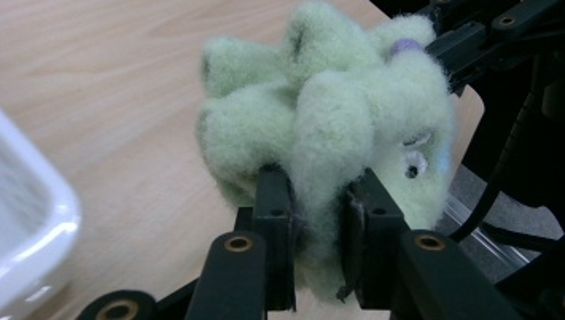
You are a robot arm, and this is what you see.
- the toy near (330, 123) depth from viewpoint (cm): 8.1
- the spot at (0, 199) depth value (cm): 16.5
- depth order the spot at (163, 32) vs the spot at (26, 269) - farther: spot at (163, 32)
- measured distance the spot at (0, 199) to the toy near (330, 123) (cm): 17.1
